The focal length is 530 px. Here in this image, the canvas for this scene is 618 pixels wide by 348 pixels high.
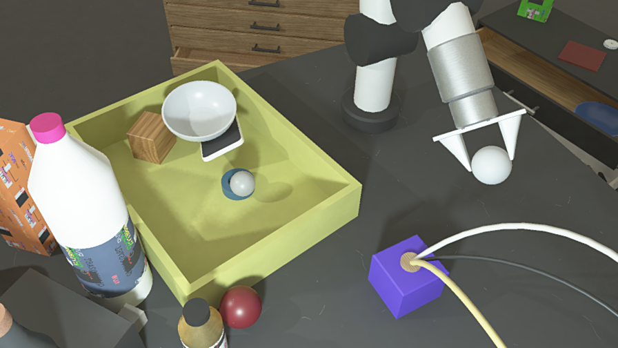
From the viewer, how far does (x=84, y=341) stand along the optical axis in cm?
61.1

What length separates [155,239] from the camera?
722mm

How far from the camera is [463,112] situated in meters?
0.700

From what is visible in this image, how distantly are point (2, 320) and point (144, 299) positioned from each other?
0.278 m

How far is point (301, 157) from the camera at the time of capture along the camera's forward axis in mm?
885

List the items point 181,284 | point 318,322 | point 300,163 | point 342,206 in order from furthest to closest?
point 300,163 → point 342,206 → point 318,322 → point 181,284

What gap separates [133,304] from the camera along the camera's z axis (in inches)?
28.79

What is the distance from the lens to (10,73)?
2127 mm

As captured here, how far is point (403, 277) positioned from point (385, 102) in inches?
14.77

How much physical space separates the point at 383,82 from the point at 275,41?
103.2 cm

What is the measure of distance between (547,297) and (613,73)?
96.3 centimetres

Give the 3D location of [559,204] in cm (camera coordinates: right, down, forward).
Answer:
(41.2, 5.1, 87.4)

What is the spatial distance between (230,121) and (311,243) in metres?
0.245

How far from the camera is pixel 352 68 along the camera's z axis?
3.661 ft

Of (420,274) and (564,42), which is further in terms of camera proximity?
(564,42)

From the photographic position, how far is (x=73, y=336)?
61.4 cm

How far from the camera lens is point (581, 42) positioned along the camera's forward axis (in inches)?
61.05

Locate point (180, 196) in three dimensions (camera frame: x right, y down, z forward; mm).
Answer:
(-210, 37, 867)

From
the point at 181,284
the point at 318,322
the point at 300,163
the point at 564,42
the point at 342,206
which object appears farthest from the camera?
the point at 564,42

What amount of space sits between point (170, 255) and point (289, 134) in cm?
27.2

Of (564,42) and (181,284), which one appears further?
(564,42)

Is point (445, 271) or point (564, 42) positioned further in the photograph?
point (564, 42)

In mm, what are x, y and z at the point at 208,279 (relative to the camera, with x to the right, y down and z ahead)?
(-129, 136, 681)
